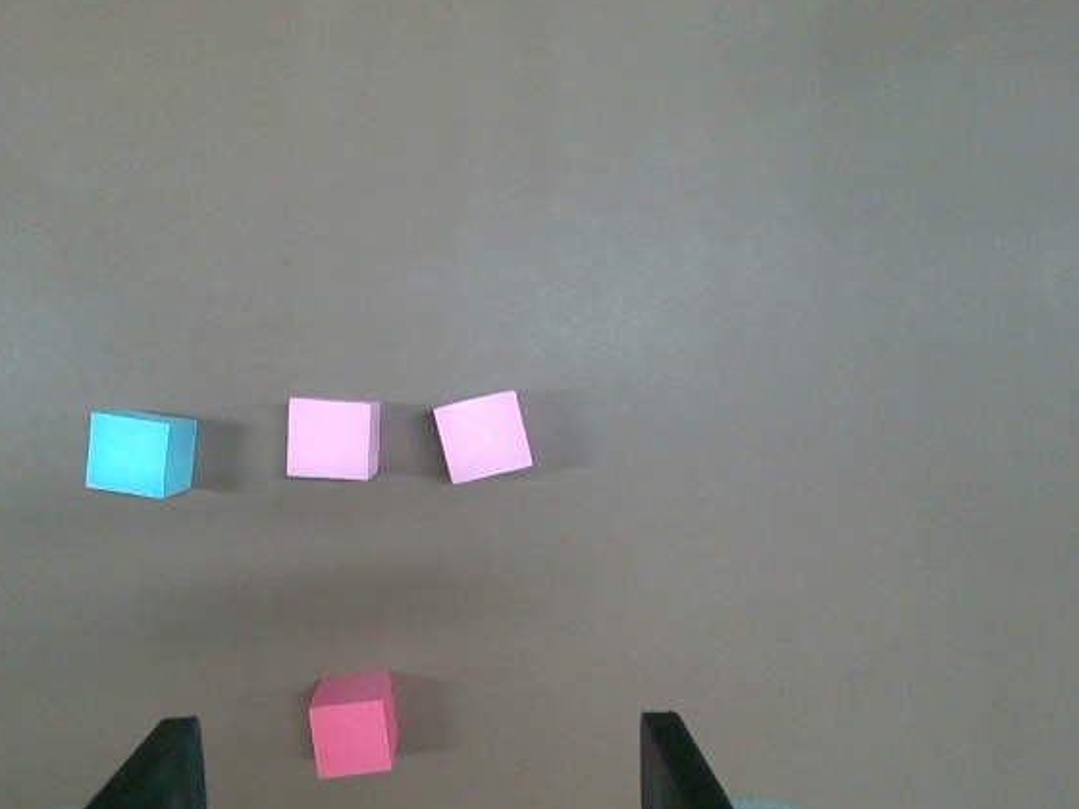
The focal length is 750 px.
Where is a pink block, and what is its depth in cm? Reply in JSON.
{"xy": [482, 432], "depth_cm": 56.0}
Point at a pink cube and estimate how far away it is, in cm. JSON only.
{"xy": [355, 730], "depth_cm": 58.3}
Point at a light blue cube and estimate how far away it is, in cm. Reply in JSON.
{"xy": [141, 451], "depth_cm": 56.3}
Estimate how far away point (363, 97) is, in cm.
59.6
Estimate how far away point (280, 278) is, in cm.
61.1
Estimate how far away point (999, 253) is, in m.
0.599
